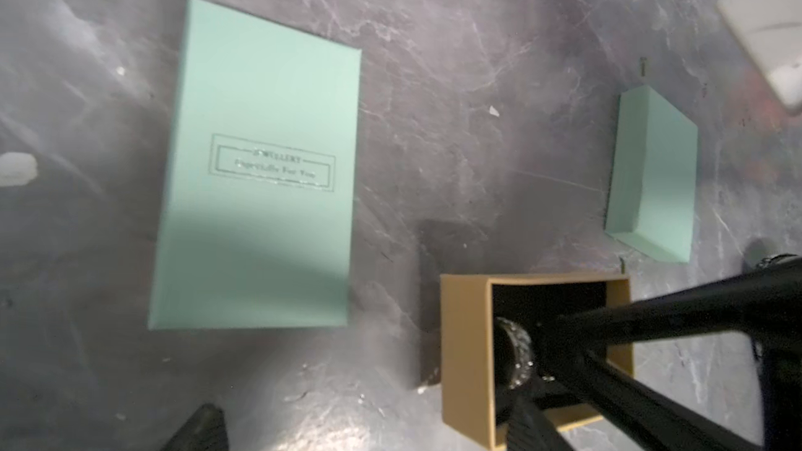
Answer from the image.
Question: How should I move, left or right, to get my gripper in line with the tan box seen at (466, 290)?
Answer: right

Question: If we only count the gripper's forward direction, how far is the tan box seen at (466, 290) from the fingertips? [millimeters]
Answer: 49 millimeters

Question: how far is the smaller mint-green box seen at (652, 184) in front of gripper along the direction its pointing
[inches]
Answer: 5.2 inches

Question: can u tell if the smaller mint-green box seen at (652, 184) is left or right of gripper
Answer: right

